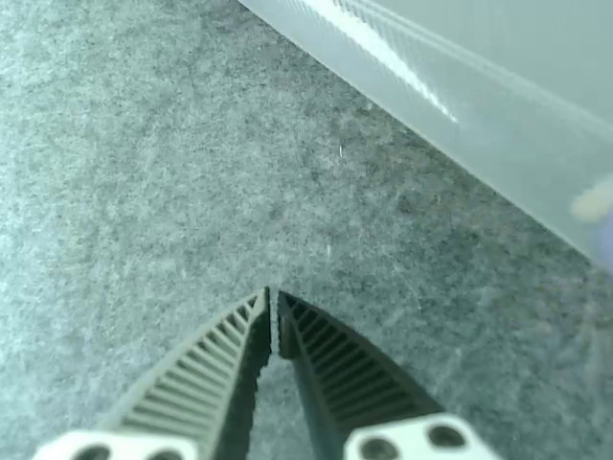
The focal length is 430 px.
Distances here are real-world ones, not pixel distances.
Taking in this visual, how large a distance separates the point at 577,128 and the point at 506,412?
0.096 metres

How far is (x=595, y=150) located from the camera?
0.143 m

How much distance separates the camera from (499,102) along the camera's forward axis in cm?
15.1

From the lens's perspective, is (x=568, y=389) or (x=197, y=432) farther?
(x=568, y=389)

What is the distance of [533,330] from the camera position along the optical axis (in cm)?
14.8

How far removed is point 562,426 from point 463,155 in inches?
3.76

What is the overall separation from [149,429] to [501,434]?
0.380ft

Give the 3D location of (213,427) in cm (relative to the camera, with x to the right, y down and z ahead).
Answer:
(-1.5, 3.7, 7.9)

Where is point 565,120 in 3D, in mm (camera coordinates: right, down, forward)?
(89, -35, 146)

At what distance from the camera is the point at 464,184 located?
0.155 m

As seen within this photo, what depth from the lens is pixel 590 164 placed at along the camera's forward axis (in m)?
0.143

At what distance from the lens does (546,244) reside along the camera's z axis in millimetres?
146

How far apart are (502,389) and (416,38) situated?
0.127 meters

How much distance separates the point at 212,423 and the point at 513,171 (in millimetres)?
126

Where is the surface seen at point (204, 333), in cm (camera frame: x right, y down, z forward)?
(-2.2, 2.6, 10.4)

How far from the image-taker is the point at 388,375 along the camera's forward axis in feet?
0.293

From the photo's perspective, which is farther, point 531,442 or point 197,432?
point 531,442

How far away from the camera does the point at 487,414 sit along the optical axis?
0.469ft

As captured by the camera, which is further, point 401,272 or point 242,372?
point 401,272

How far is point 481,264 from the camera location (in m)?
0.148
